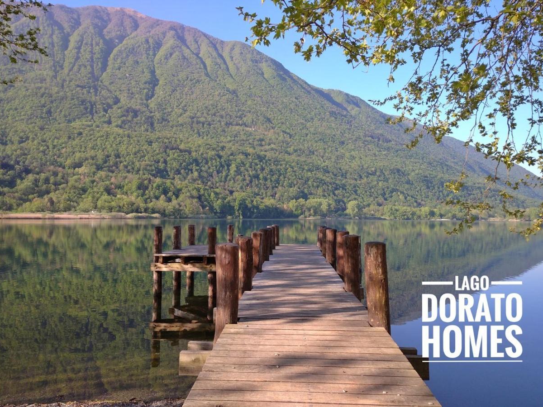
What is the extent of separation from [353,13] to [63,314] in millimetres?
14538

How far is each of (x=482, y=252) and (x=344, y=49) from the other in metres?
45.5

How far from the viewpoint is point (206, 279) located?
23496mm

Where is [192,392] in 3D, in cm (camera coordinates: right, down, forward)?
(-64, 153, 367)

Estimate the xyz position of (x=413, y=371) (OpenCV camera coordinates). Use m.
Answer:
(1.31, 1.55, 4.17)

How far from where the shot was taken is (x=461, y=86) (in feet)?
16.2

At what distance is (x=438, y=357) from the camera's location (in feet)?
41.1

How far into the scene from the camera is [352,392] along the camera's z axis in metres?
3.71

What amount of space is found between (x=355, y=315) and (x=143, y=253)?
30.4m

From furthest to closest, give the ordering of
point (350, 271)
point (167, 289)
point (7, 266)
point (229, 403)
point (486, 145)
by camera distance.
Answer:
point (7, 266), point (167, 289), point (350, 271), point (486, 145), point (229, 403)

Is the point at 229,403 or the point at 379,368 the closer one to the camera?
the point at 229,403

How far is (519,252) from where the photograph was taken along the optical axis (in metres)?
47.2

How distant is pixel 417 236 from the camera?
221 feet

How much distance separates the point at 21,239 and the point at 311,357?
4857 cm

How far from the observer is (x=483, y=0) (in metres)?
6.77

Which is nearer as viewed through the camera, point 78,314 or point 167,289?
point 78,314

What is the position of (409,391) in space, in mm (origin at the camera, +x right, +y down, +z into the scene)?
(1146, 1563, 3759)

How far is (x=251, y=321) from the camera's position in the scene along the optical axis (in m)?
5.78

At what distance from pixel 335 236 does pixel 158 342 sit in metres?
5.69

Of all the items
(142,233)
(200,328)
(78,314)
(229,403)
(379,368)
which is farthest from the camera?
(142,233)

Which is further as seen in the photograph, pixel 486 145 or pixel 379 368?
pixel 486 145

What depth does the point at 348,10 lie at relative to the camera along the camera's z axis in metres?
5.82

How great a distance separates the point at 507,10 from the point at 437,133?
3.19 m
